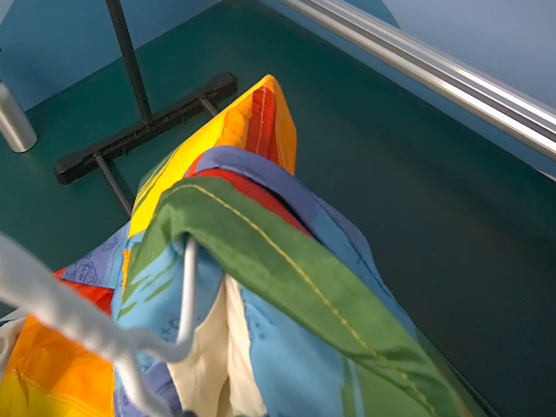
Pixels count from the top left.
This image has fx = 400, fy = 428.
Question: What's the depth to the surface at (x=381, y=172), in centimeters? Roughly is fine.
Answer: around 59cm

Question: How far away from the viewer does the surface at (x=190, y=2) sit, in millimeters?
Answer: around 815mm

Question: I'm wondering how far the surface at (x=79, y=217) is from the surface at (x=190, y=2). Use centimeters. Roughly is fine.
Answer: around 51cm

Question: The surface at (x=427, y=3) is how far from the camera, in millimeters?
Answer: around 616mm

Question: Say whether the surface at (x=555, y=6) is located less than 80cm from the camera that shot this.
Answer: yes

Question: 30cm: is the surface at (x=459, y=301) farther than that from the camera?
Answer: yes

